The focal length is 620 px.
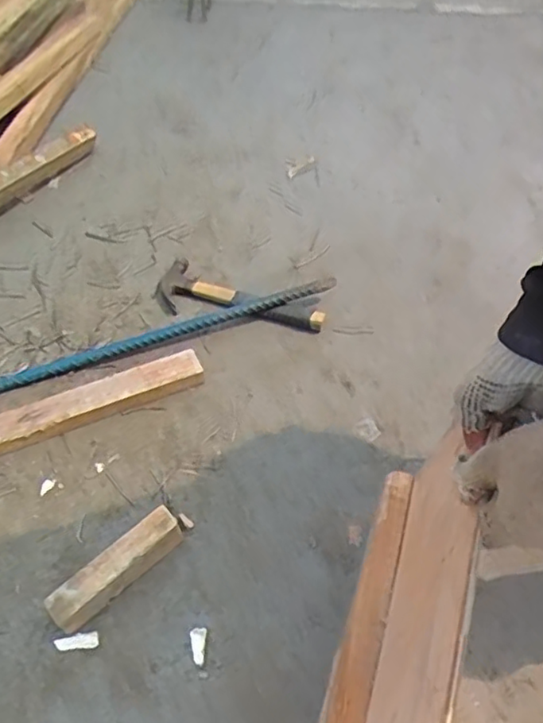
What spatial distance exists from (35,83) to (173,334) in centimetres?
58.9

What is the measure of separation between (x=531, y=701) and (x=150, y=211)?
1.106 meters

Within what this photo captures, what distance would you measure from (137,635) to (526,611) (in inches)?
22.28

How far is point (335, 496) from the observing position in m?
1.024

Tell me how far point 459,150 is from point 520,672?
1.199m

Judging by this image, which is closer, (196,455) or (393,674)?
(393,674)

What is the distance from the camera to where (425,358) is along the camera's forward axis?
1.201 m

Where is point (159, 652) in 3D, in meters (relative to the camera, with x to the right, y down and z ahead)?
(-0.159, 0.412, 0.877)

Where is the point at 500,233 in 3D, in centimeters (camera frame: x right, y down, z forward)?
(52.1, -29.0, 143.3)

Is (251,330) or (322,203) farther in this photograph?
(322,203)

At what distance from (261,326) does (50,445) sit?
43.3 centimetres

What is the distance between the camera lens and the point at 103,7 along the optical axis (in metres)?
1.494

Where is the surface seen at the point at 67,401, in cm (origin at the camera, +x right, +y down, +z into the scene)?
(-34.4, 6.8, 104.8)

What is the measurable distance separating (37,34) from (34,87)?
99mm

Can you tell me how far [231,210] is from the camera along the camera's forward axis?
1387mm

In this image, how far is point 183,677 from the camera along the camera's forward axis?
2.815 feet

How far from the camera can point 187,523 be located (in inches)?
38.99

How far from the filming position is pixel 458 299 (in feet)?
4.311

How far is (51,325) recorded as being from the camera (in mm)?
1175

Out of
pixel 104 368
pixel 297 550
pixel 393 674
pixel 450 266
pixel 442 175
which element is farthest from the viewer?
pixel 442 175

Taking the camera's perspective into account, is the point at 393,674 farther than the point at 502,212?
No

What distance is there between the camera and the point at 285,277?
1288mm

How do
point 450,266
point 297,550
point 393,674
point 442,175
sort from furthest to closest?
point 442,175
point 450,266
point 297,550
point 393,674
